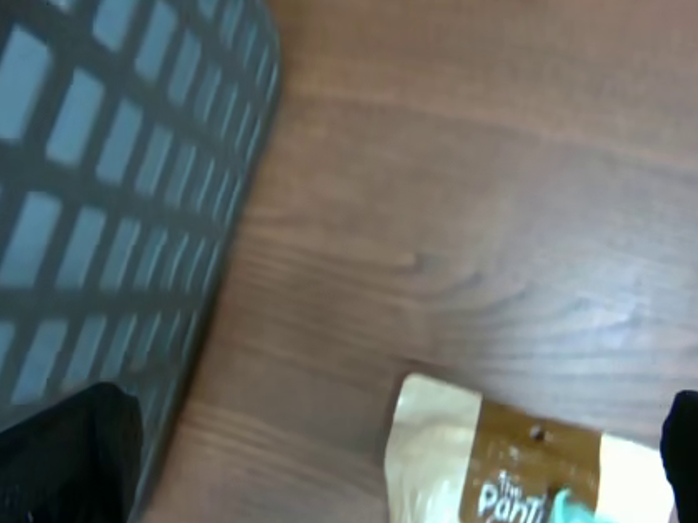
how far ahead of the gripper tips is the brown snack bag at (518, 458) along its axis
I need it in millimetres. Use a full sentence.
In the pointing direction, the distance still to close between the jaws and the brown snack bag at (518, 458) is 130 millimetres.
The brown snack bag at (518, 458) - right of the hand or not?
yes
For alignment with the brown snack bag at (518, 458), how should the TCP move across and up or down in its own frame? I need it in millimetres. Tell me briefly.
Shift 66 millimetres right and 162 millimetres down.
